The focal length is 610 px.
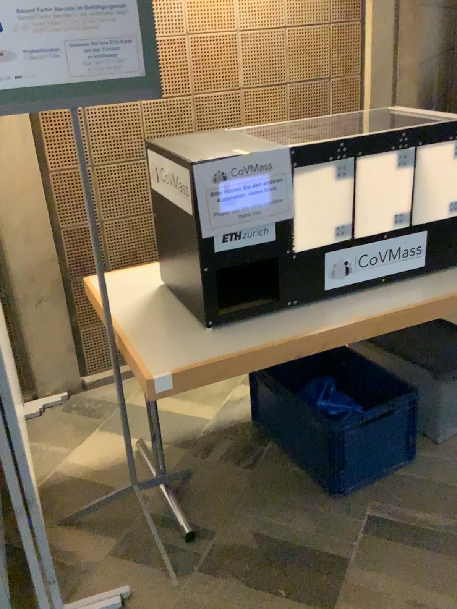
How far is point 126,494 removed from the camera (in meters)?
2.21

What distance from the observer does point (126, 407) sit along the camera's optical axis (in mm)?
2567

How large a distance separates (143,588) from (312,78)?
7.84 feet

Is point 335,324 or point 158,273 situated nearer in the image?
point 335,324

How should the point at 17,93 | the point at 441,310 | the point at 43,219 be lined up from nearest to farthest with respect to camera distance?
the point at 17,93, the point at 441,310, the point at 43,219

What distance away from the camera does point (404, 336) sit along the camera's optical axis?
2.52 metres

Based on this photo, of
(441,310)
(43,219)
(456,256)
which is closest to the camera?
(441,310)

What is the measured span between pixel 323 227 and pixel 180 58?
4.22 feet

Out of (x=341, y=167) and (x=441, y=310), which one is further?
(x=441, y=310)

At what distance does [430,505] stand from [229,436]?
846 mm

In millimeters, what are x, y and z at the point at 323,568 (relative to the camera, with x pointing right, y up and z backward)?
(299, -826, -1932)

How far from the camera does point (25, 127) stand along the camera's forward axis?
97.2 inches

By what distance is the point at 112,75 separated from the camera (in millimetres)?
1615

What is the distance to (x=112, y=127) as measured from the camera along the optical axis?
2.68 metres

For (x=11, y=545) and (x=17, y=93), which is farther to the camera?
(x=11, y=545)

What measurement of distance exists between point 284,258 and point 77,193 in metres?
1.23

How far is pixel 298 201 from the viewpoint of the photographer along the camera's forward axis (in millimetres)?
1834

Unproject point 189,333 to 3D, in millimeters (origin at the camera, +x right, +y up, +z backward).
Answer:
(-118, -88, -1849)

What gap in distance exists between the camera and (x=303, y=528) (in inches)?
82.5

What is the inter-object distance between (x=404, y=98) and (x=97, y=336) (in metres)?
3.18

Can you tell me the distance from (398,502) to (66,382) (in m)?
1.66

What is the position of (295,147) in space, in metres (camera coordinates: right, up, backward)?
(0.20, 0.46, -1.78)

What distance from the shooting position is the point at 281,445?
8.06ft
